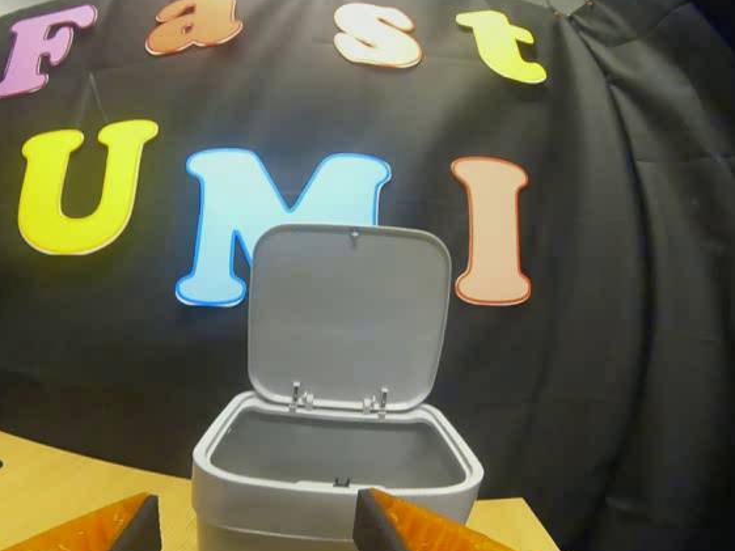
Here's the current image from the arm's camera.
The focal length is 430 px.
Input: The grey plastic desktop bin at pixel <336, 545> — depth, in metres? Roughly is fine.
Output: That's 0.21 metres.
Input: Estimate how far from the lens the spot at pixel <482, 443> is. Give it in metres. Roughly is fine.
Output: Estimated at 0.72 metres.
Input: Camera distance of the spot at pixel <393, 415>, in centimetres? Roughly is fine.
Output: Depth: 40 centimetres.
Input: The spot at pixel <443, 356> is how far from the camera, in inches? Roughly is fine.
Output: 28 inches.
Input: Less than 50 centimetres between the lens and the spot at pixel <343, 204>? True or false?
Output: false
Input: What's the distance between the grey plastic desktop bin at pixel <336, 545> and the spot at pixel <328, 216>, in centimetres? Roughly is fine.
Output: Close to 56 centimetres.
